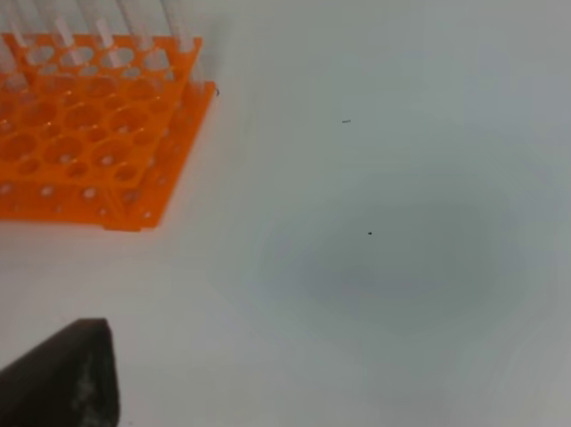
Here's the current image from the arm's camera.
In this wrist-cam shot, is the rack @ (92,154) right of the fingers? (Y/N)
N
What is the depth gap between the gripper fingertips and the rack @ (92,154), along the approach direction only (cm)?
34.1 centimeters
